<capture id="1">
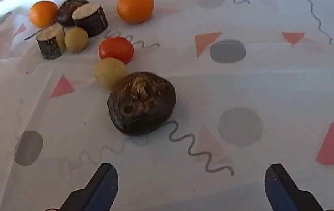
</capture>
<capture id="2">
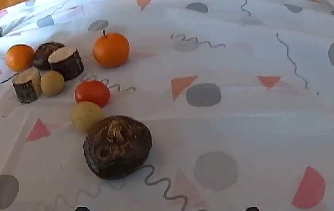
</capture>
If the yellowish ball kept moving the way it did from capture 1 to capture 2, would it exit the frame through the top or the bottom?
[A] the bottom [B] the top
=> A
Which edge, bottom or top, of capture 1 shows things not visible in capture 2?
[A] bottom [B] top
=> A
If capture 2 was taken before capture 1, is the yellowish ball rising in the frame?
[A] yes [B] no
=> A
